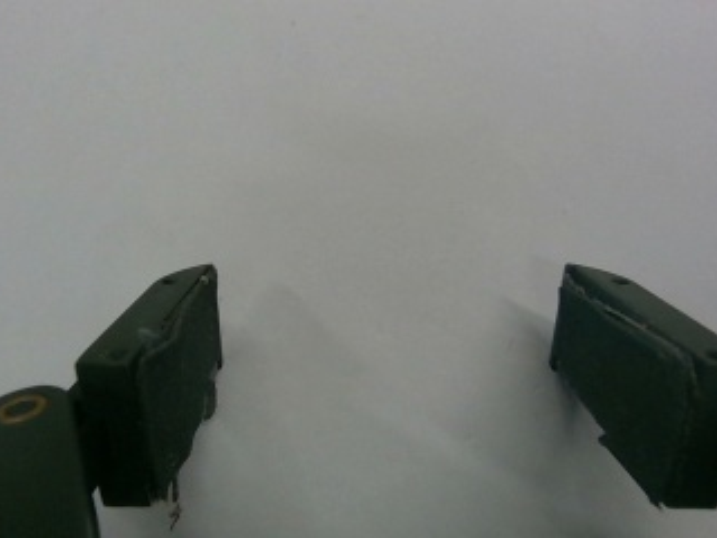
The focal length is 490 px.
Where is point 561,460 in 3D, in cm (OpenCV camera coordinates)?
(5.0, 4.7, 12.0)

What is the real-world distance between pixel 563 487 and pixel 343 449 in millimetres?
54

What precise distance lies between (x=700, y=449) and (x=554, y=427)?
0.184 feet

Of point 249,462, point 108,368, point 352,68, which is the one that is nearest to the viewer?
point 108,368

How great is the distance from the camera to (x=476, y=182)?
151 millimetres

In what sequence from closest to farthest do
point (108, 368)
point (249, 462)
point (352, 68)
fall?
point (108, 368) → point (249, 462) → point (352, 68)

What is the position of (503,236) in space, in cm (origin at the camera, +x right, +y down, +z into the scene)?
(4.2, -1.0, 14.4)

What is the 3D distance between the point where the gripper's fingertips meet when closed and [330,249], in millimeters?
32

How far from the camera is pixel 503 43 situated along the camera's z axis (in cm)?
17.6

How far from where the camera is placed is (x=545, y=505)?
11.6 cm

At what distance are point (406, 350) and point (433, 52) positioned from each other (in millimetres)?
107

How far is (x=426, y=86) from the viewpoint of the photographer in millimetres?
163

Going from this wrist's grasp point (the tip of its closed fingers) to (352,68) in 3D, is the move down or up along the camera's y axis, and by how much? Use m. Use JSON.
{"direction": "up", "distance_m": 0.074}

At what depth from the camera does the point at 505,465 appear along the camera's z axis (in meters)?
0.119

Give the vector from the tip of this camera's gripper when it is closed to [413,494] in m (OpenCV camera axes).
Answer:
(0.007, 0.046, 0.002)

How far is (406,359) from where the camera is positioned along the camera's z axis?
128mm

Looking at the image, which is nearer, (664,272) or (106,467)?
(106,467)

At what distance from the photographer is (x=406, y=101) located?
0.520 ft

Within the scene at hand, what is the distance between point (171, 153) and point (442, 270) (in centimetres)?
8.9

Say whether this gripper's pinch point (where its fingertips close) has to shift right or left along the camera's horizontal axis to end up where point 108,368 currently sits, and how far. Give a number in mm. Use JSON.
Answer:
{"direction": "left", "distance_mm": 39}

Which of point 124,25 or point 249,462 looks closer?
point 249,462

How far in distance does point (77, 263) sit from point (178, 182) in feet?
0.118

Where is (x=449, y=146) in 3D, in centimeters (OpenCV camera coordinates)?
(2.9, -3.9, 15.7)

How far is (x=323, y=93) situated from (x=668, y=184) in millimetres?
111

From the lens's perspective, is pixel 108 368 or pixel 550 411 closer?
pixel 108 368

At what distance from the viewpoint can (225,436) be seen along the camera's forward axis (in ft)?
0.386

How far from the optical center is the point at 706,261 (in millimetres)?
142
